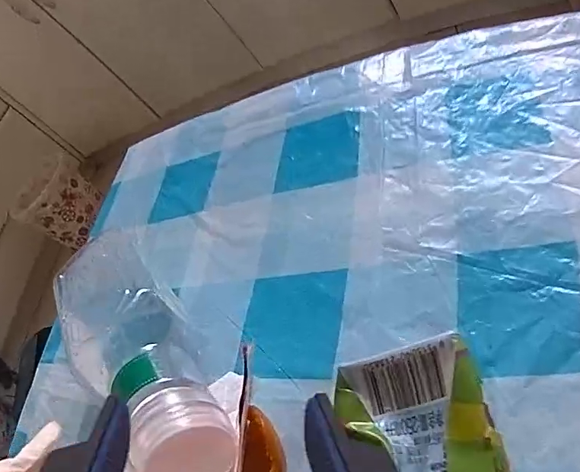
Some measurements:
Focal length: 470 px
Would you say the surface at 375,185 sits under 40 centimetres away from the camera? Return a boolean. true
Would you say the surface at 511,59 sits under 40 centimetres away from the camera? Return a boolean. true
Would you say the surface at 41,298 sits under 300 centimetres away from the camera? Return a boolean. true
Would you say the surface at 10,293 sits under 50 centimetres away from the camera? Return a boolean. false
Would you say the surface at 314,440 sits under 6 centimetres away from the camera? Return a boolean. false
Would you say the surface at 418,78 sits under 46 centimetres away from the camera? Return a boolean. true
